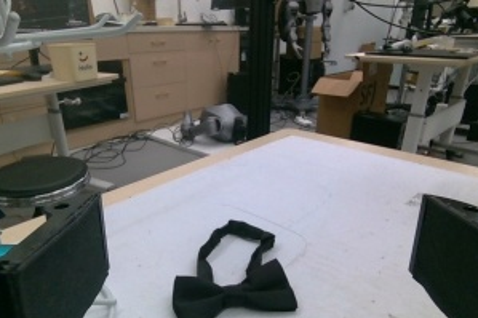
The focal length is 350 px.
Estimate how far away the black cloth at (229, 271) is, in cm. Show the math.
Actual size ≈ 9.1 cm
Edge pixels: (174, 283), (278, 262)
Apparent size = √((278 - 174)² + (283 - 262)²) = 106 px
Distance from the camera = focal length × actual size / apparent size = 350 × 9.1 / 106 = 30.0 cm
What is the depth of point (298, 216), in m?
0.422
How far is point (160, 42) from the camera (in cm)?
282.2
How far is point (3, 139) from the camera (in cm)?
168.5
